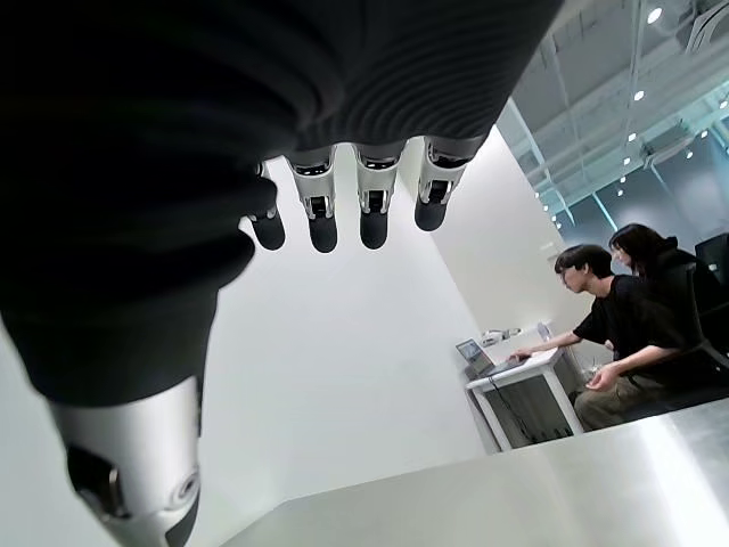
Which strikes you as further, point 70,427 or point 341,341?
point 341,341

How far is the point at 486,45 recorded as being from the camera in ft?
0.200

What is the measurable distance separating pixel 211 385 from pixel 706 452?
832mm

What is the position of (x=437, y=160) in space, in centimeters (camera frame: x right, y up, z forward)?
(2.9, 4.1, 11.3)

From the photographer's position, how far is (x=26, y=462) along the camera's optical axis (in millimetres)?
582

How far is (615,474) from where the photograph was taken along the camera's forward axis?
0.377 metres

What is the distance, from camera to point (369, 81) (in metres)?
0.067

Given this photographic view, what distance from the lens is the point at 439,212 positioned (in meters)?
0.160

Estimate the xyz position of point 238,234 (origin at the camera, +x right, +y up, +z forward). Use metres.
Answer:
(-0.020, 0.011, 0.066)

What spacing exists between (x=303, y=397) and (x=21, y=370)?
622mm

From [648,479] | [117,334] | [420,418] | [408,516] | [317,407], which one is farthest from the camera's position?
[420,418]

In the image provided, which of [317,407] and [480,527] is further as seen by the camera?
[317,407]

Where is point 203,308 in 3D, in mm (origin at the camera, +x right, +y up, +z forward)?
(-25, -3, 63)

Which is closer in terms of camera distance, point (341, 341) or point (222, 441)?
point (222, 441)

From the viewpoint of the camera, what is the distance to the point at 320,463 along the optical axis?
0.980 meters

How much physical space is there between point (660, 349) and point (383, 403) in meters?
1.010

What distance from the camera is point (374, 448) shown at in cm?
115.3

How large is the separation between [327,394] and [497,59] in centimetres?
109.7

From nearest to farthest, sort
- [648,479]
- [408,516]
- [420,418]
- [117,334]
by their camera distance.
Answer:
[117,334] → [648,479] → [408,516] → [420,418]

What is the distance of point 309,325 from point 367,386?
1.004 ft

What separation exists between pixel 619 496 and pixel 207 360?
787 mm

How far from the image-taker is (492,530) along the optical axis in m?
0.377

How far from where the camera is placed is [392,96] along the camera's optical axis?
7.2 centimetres
